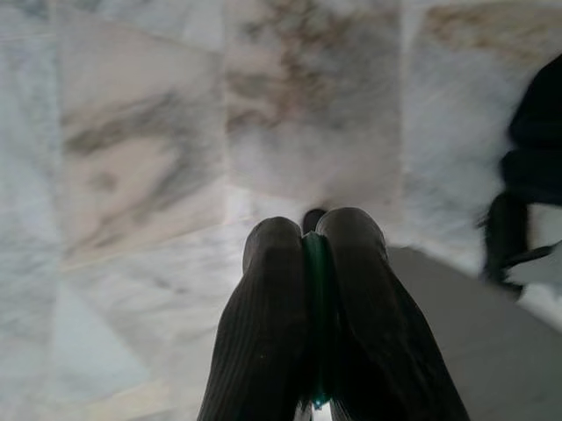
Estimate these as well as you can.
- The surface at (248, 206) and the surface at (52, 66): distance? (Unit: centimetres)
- 43.9 centimetres.
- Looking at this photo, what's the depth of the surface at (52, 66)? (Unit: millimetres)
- 643 millimetres.
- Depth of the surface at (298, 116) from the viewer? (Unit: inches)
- 24.7 inches.
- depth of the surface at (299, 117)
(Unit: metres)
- 0.627 metres.
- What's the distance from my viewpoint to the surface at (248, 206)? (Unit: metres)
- 0.646 metres.
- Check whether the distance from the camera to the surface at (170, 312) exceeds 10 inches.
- Yes.
